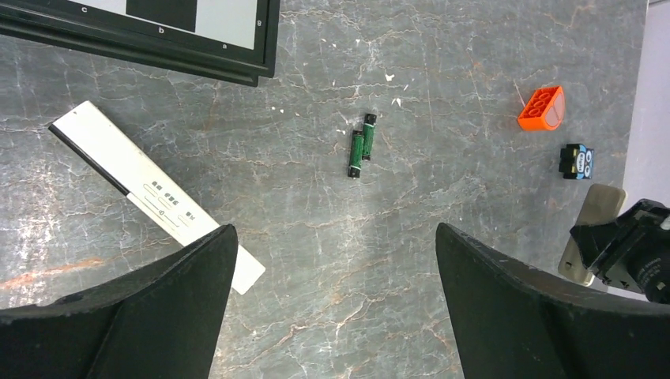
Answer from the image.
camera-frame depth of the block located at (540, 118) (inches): 16.6
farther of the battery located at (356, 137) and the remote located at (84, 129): battery
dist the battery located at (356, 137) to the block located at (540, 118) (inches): 10.5
